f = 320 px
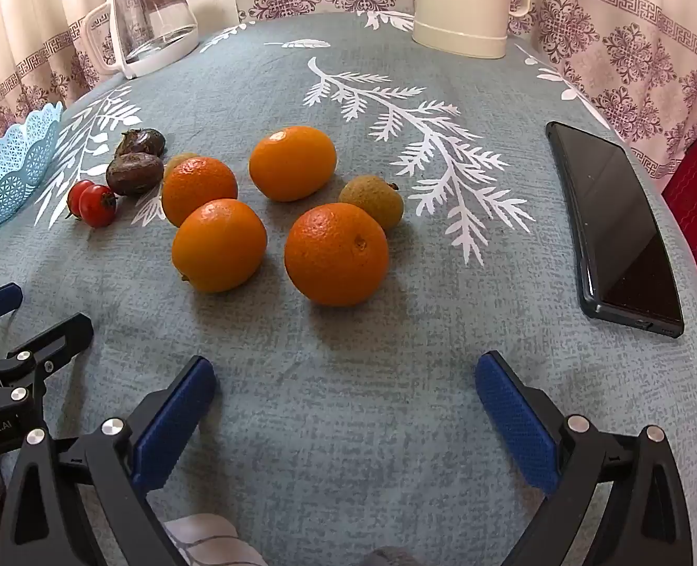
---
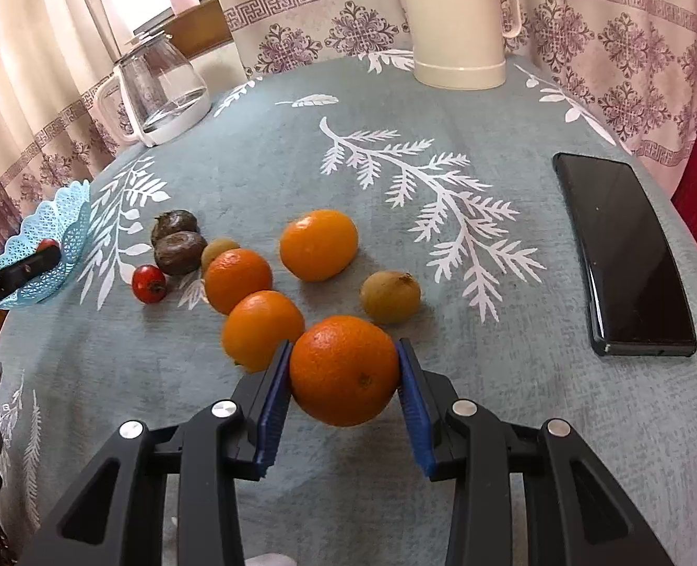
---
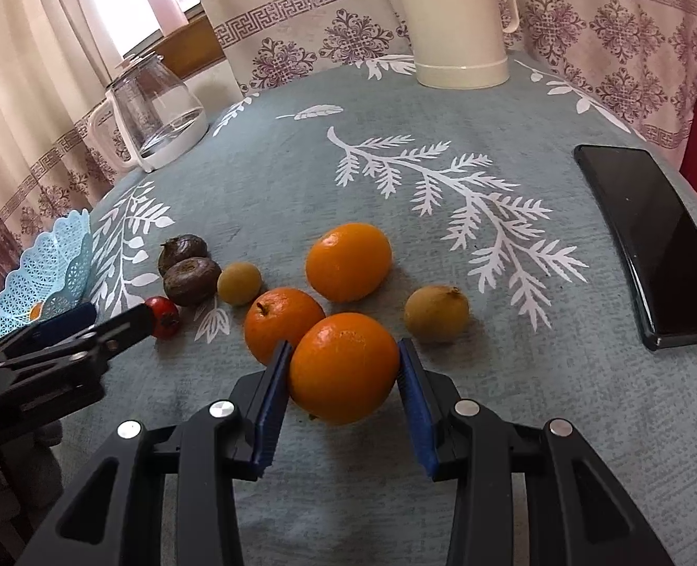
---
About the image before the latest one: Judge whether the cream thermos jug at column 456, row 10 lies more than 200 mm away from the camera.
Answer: Yes
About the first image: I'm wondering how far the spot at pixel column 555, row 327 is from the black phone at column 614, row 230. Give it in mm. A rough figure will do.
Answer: Around 78 mm
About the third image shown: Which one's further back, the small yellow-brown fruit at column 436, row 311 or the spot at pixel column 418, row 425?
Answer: The small yellow-brown fruit at column 436, row 311
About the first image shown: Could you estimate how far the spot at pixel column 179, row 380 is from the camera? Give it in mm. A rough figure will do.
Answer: Around 89 mm
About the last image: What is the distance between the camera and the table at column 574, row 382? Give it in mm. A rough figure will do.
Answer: Around 106 mm
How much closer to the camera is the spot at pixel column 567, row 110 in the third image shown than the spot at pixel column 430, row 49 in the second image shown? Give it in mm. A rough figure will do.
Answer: 77 mm
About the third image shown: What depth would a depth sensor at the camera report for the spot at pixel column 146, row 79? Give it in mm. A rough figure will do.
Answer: Around 367 mm
